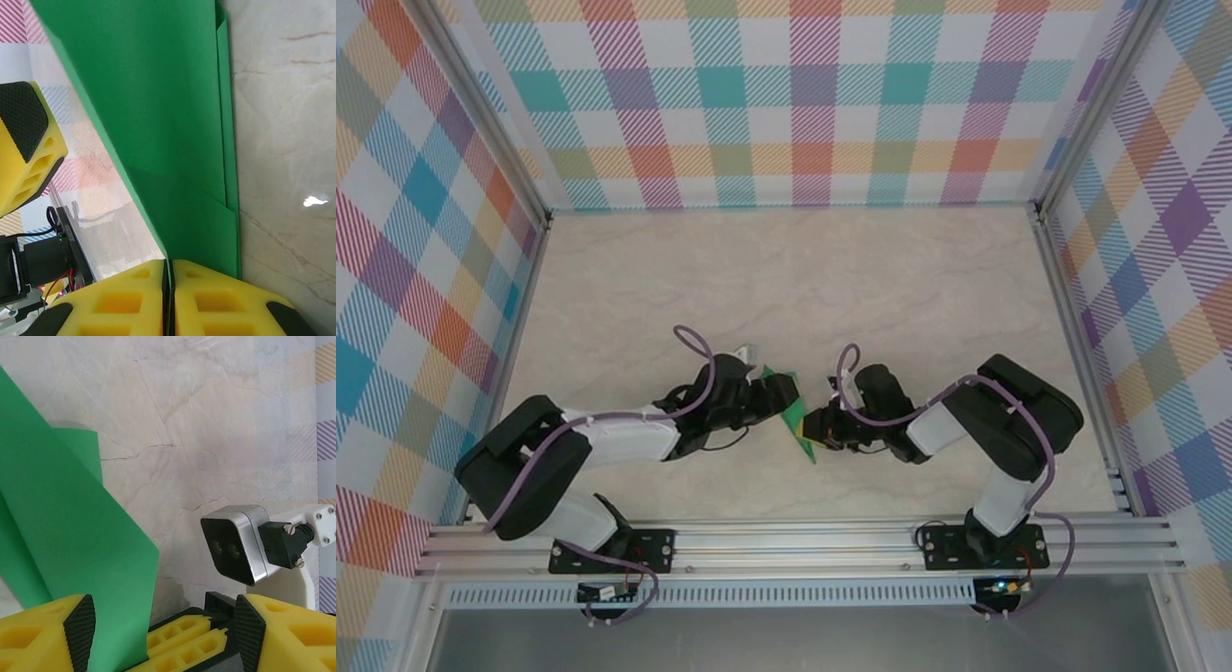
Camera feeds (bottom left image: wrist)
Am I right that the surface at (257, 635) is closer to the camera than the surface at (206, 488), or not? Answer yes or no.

Yes.

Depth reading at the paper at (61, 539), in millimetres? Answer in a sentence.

The photo places the paper at (61, 539) at a depth of 110 mm.

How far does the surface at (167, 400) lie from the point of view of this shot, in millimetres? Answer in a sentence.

The surface at (167, 400) is at a depth of 191 mm.

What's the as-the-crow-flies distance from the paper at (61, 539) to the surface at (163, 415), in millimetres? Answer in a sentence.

From the paper at (61, 539) to the surface at (163, 415) it is 114 mm.

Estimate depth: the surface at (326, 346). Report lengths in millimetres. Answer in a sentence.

The estimated depth of the surface at (326, 346) from the camera is 616 mm.

